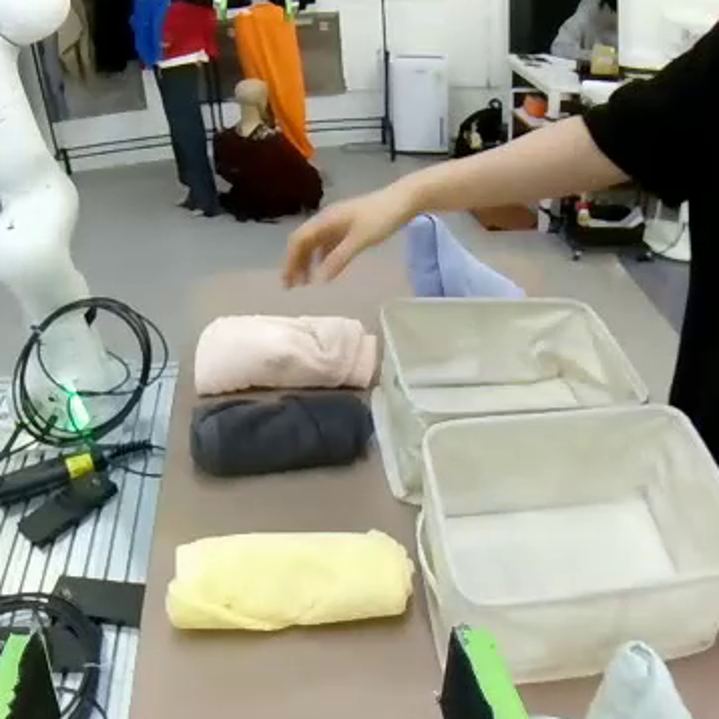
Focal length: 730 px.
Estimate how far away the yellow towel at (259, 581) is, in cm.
67.2
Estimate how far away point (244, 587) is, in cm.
65.1
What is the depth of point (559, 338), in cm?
86.2
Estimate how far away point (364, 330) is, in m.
0.894
